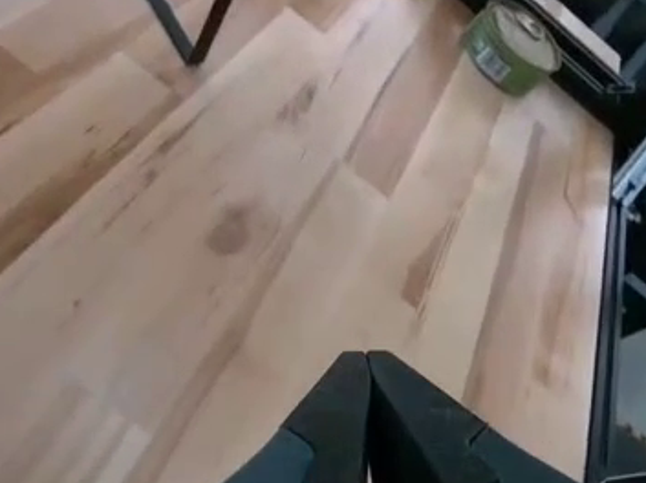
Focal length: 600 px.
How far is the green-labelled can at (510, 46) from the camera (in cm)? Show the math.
Physical span ≈ 8.1 cm
Endpoints: (479, 15), (542, 78)
Span in pixels = √((542 - 479)² + (78 - 15)²) = 89 px
Distance from the camera = focal length · physical span / span in pixels = 600 · 8.1 / 89 = 54.6 cm
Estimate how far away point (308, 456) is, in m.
0.066
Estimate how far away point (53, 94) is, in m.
0.291
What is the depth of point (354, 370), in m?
0.095
